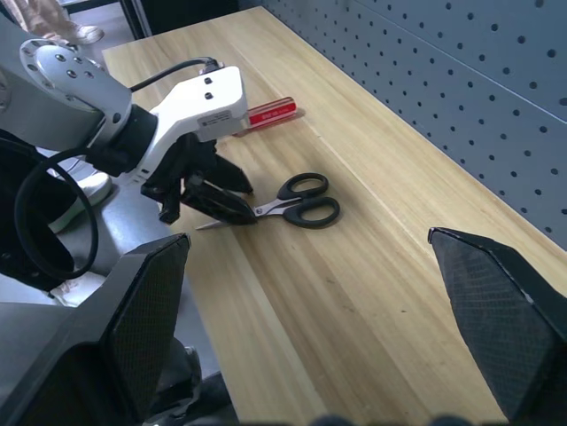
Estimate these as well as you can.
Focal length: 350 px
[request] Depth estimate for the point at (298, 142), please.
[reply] About 39.0 cm.
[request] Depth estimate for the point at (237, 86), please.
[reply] About 24.2 cm.
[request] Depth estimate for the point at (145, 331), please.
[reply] About 7.3 cm.
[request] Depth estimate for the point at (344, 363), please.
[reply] About 24.4 cm.
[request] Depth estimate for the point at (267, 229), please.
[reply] About 32.2 cm.
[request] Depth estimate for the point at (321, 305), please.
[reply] About 27.2 cm.
